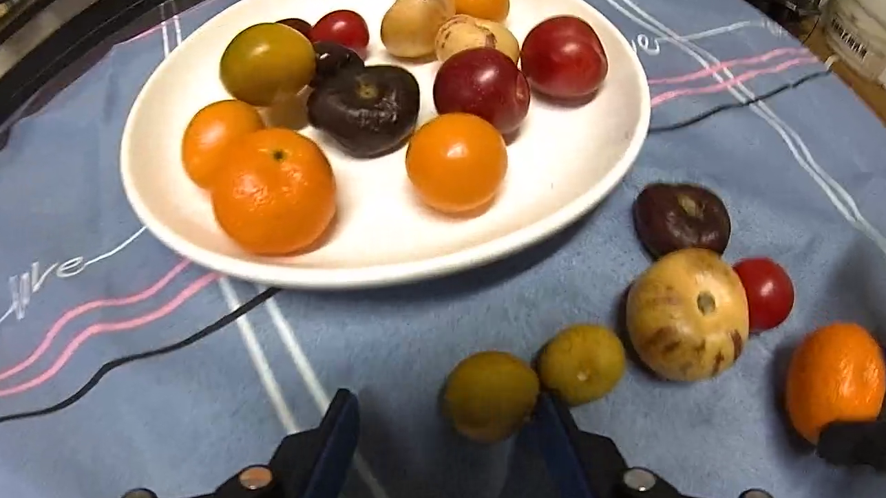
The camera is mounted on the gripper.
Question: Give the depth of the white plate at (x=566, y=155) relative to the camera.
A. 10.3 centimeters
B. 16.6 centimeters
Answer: B

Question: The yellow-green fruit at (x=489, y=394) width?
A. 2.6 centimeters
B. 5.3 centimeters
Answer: A

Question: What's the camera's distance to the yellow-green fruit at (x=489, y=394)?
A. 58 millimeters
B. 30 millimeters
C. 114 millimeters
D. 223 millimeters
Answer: C

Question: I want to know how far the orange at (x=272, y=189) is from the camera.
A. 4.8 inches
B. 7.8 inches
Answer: A

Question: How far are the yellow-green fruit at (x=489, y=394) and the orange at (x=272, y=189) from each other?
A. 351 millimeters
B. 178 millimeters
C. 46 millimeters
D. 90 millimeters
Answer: D

